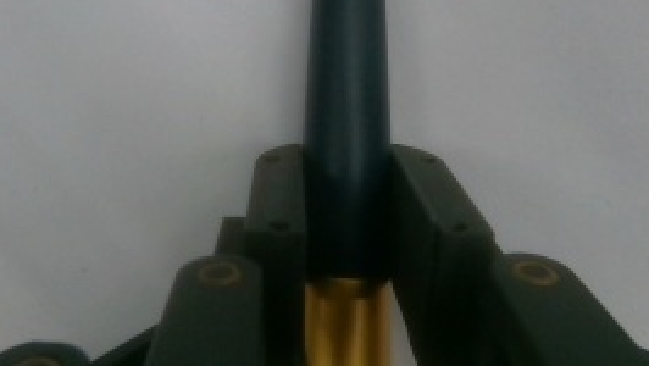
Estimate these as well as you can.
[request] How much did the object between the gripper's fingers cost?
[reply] Can't tell from the photo.
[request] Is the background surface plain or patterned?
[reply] Plain
[request] If I'm looking through this camera, how far away is the surface at (x=396, y=71)? Tell me briefly.
[reply] About 0.116 m from the camera.
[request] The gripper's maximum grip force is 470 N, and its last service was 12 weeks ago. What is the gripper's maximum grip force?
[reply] 470 N
[request] The surface at (x=396, y=245) or the surface at (x=206, y=252), which one's closer? Answer in a sentence.
[reply] The surface at (x=396, y=245) sits closer.
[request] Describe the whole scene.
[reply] A dark gripper with jointed fingers reaches in from the bottom of the view, with a slim object between its fingers. The object has a long dark section and a shiny gold-coloured section below it. Behind it is a pale, whitish-grey surface with nothing else on it.
